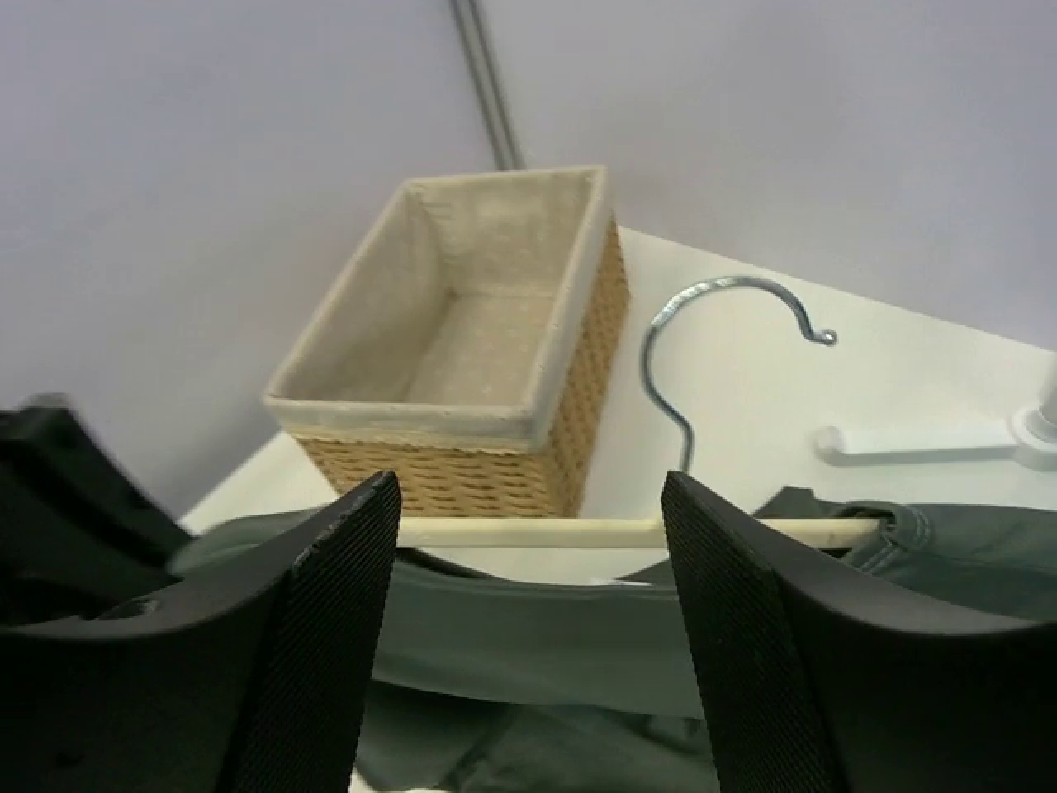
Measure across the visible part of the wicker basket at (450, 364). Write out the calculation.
Real size ~ 33.5 cm
Edges: (298, 342), (616, 342)
Size in the image = 616 - 298 = 318 px
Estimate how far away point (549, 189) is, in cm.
71.7
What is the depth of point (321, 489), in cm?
71.7
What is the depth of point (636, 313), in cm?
78.8
